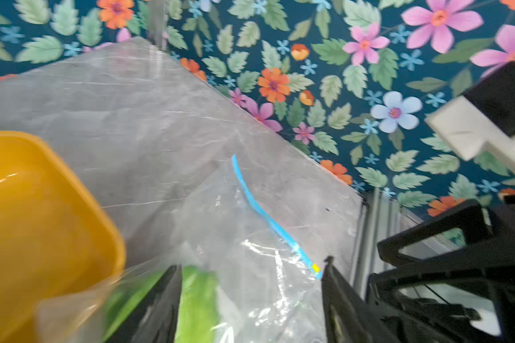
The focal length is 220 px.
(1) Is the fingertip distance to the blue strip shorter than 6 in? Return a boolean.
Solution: false
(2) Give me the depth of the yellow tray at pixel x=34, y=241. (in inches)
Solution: approximately 10.9 in
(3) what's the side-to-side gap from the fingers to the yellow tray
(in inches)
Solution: 10.9 in to the left
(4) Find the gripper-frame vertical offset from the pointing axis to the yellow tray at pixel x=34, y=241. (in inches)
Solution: 5.3 in down
